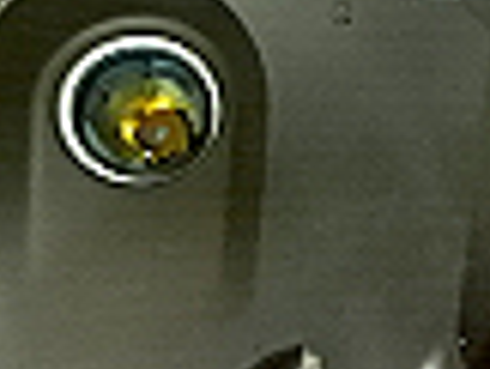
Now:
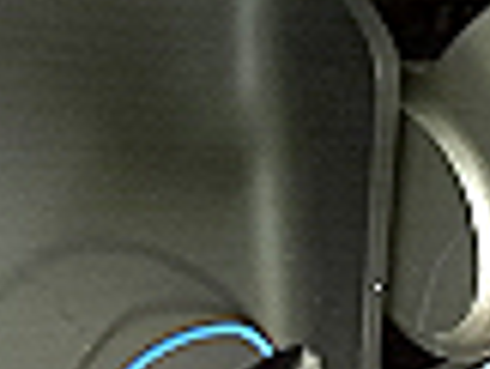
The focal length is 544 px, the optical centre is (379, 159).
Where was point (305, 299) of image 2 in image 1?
out of view
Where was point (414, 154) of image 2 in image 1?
out of view
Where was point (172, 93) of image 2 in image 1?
out of view
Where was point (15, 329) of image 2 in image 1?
out of view
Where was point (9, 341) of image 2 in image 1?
out of view
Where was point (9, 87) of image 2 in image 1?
out of view
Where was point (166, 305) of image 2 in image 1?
out of view
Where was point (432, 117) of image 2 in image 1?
out of view
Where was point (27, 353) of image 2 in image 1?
out of view
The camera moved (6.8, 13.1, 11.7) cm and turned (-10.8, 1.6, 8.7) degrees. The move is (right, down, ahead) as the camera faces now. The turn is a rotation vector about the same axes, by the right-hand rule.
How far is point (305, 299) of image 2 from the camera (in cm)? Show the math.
Match in image 1: out of view, so can't triangulate
Estimated depth ≈ 23.6 cm
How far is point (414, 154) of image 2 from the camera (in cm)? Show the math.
Match in image 1: out of view, so can't triangulate
Estimated depth ≈ 20.3 cm
